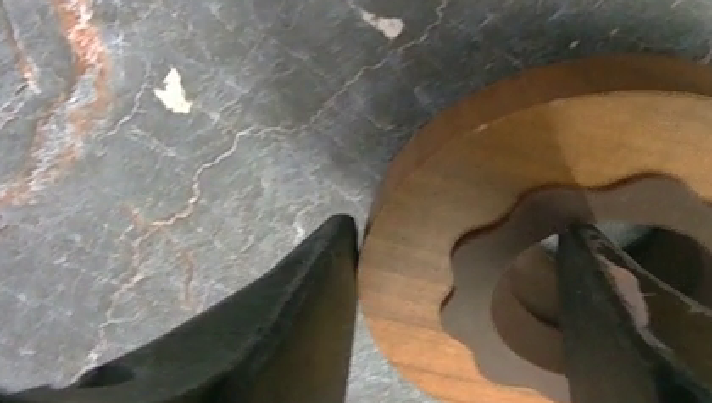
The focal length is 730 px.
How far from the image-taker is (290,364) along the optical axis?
3.72 inches

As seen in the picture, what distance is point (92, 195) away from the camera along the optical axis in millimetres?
180

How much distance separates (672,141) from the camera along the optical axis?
0.113m

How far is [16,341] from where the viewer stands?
224 millimetres

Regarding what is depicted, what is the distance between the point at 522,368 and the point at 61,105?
11.2cm

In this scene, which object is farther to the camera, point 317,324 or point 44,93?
point 44,93

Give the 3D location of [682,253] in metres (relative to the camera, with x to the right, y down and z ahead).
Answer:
(0.067, 0.011, 0.144)

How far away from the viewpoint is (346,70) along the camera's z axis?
0.145 m

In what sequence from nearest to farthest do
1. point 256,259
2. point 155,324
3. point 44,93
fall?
point 44,93 → point 256,259 → point 155,324

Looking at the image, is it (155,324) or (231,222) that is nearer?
(231,222)

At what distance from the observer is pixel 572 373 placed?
128mm

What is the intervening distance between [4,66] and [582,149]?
117 mm

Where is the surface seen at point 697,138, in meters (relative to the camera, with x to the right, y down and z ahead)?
(0.055, -0.010, 0.112)

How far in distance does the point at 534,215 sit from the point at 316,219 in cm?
6.2

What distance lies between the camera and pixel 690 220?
123 mm

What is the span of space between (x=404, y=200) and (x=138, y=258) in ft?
0.292

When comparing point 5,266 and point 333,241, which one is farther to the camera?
point 5,266

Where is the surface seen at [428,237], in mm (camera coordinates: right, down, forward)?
(13, 7, 135)

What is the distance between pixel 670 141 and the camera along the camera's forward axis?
11.4 cm

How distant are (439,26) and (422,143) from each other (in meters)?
0.024

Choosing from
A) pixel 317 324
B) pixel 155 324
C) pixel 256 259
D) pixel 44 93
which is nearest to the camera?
pixel 317 324

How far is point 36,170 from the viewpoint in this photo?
17.6 cm
